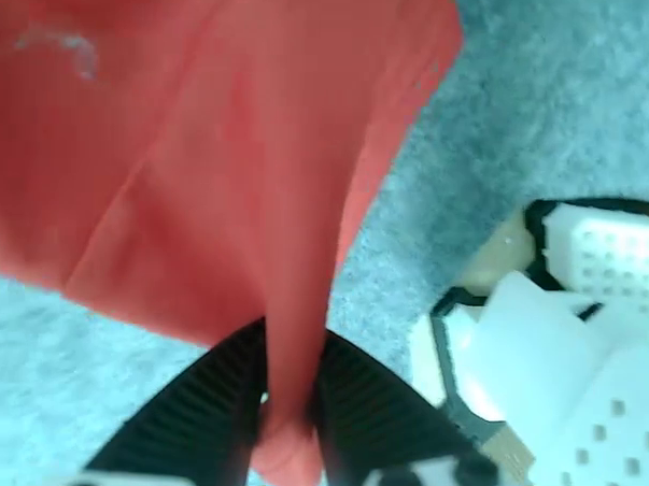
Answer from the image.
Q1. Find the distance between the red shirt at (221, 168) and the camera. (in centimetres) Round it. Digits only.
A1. 14

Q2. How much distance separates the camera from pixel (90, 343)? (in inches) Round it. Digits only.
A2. 6

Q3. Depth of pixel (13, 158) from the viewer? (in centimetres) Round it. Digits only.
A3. 13

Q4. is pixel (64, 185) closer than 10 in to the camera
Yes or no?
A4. yes

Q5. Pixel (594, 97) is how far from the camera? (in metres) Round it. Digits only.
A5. 0.18

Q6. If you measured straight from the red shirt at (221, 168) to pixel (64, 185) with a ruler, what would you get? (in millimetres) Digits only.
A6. 43

